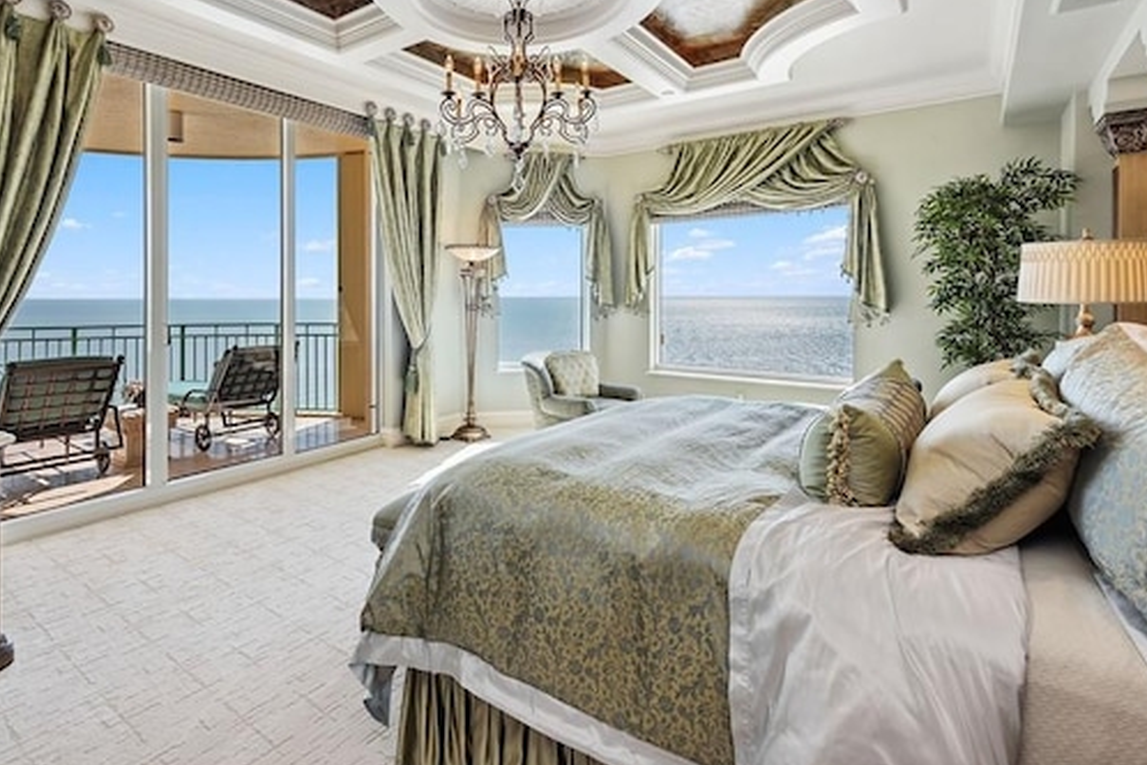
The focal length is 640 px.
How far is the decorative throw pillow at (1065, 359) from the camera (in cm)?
186.1
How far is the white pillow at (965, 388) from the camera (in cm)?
206.5
